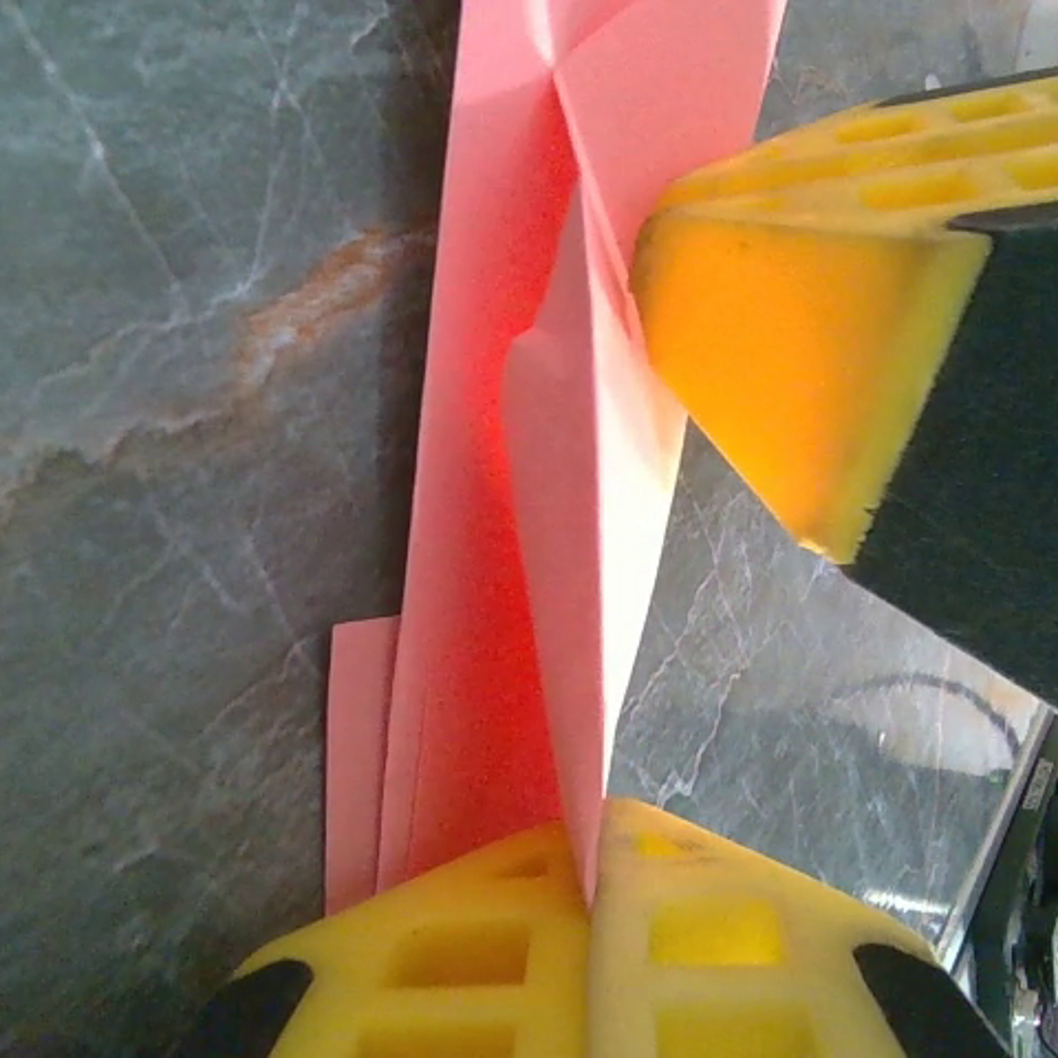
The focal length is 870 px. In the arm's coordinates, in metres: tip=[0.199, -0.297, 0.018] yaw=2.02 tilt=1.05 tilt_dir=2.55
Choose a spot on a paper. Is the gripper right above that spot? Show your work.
Paper: pixel (538, 441)
Where the gripper would land: (523, 833)
Error right in the image: about -0.009 m
Error up in the image: about 0.043 m
Image right, in the arm's axes = (cos(yaw), sin(yaw)) = (cos(2.02), sin(2.02)) = (-0.434, 0.901)
Image up, in the arm's axes = (-sin(yaw), cos(yaw)) = (-0.901, -0.434)
Move = error right * image right + error up * image up = -0.009 * (-0.434, 0.901) + 0.043 * (-0.901, -0.434) = (-0.035, -0.027) m
Target = tip + move = (0.199, -0.297) + (-0.035, -0.027) = (0.164, -0.324) m
Length of the move = sqrt((-0.035)^2 + (-0.027)^2) = 0.044 m
Lined up (within 0.02 m)? 0.044 >= 0.02, so no
